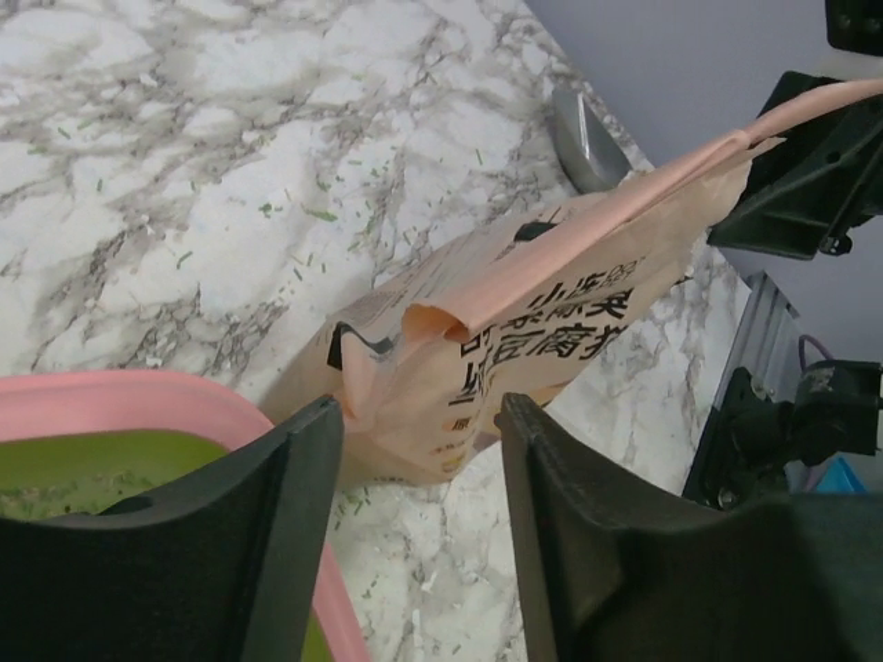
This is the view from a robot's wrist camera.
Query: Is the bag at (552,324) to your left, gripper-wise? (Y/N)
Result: N
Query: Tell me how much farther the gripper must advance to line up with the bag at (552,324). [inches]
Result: 3.5 in.
